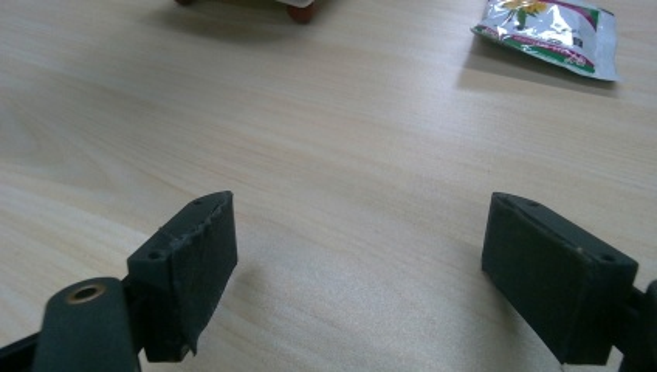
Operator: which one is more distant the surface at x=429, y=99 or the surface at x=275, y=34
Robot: the surface at x=275, y=34
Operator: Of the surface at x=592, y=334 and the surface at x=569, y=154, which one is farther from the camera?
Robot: the surface at x=569, y=154
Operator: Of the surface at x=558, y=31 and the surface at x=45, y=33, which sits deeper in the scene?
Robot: the surface at x=45, y=33
